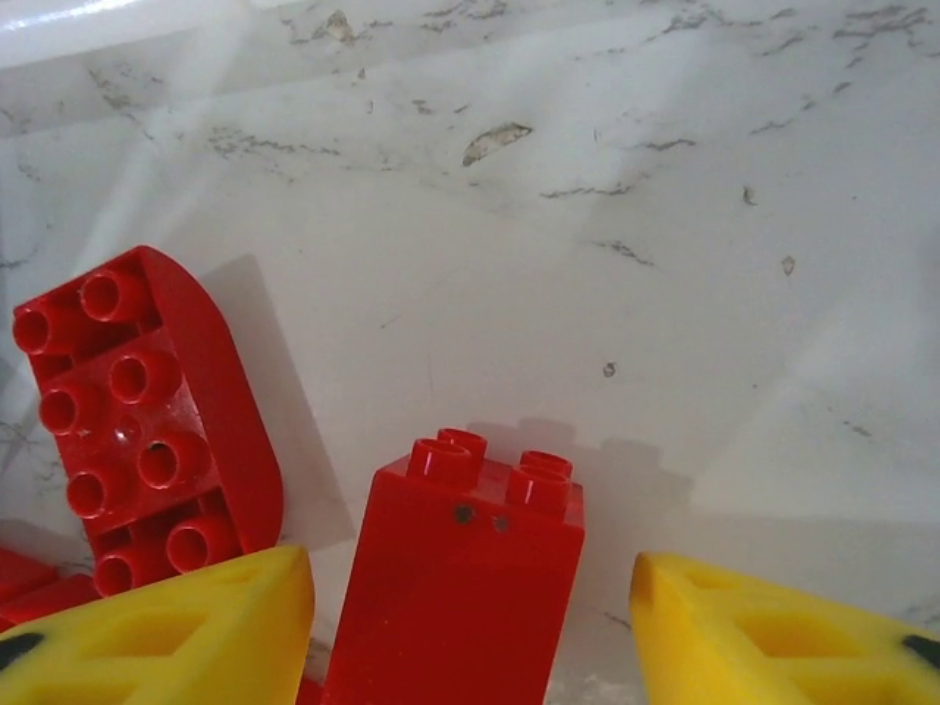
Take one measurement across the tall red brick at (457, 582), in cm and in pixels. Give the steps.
Physical size ≈ 3.2 cm
Opposite edges: (355, 558), (566, 609)
Apparent size = √((566 - 355)² + (609 - 558)²) = 217 px
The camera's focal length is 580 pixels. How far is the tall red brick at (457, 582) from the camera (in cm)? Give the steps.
Distance from the camera = focal length · physical size / apparent size = 580 · 3.2 / 217 = 8.6 cm
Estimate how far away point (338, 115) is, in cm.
12.0
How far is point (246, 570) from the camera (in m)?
0.082
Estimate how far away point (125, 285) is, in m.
0.104
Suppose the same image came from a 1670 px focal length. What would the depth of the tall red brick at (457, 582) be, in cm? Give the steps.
Distance from the camera = focal length · physical size / apparent size = 1670 · 3.2 / 217 = 24.6 cm
